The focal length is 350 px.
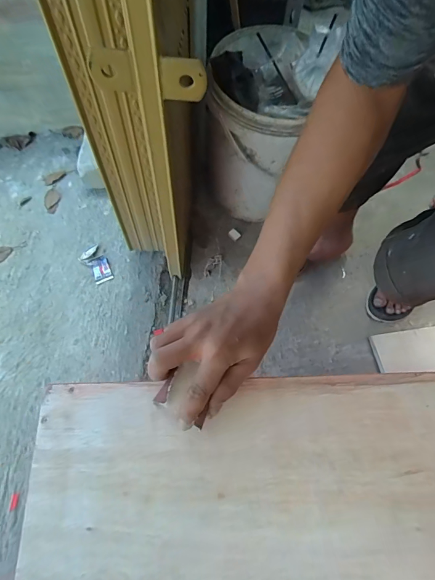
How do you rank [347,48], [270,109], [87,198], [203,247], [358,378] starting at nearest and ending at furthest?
[347,48]
[358,378]
[270,109]
[203,247]
[87,198]

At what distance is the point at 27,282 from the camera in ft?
3.215

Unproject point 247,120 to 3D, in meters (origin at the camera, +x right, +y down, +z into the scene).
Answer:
(0.061, -0.337, 0.687)

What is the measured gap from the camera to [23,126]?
3.916 feet

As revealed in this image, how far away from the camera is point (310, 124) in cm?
34.1

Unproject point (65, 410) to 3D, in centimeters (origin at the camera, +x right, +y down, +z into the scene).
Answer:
(-15.7, 12.4, 35.7)

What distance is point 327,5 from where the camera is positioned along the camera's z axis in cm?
148.0

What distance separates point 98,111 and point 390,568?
0.676 meters

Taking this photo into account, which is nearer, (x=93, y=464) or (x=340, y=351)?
(x=93, y=464)

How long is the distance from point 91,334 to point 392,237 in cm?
72.0

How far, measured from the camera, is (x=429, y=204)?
3.520 feet

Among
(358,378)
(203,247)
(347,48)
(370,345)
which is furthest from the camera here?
(203,247)

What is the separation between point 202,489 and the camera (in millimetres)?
336

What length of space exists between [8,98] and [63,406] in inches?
45.88

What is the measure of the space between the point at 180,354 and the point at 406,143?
1.282ft

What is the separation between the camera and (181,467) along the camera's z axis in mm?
344

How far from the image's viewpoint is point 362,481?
34.8 centimetres

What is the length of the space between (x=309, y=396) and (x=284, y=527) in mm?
126

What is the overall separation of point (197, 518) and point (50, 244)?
3.011 ft

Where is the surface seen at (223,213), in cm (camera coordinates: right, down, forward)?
(1.7, -21.8, 98.9)

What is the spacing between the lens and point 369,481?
349 millimetres

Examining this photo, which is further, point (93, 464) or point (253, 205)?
point (253, 205)

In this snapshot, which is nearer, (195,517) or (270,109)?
(195,517)
